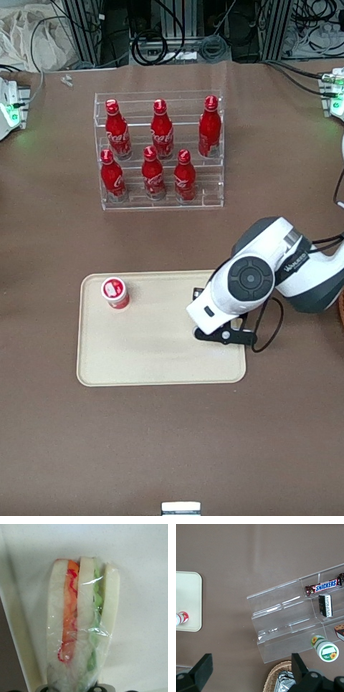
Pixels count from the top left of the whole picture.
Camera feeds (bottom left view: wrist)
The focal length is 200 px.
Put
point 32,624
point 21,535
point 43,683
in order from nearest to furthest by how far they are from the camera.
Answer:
point 21,535, point 32,624, point 43,683

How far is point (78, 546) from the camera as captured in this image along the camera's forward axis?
168 mm

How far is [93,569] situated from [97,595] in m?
0.02

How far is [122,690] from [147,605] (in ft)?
0.33

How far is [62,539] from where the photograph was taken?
0.17 meters

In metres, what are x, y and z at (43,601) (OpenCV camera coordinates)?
(-0.036, -0.006, 0.183)

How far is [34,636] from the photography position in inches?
7.62

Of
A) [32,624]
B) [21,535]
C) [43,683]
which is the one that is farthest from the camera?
[43,683]

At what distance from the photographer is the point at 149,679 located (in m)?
0.22

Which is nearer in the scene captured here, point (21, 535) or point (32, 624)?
point (21, 535)

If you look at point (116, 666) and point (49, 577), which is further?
point (116, 666)

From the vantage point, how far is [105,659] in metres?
0.14

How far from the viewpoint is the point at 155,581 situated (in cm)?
18.1

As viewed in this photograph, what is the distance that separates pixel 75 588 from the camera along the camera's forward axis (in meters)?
0.15

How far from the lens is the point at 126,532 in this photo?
0.544 ft

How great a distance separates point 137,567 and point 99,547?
0.04 meters

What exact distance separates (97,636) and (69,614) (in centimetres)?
2.5

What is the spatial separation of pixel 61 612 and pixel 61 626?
0.41 inches

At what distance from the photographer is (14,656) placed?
20.1cm

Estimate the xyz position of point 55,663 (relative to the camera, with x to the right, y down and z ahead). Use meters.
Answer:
(-0.017, 0.034, 0.124)

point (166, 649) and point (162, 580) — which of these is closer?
point (162, 580)

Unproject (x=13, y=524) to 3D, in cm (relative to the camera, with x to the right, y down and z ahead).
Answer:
(-5.6, -6.7, 16.1)

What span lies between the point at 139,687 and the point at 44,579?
0.16 m
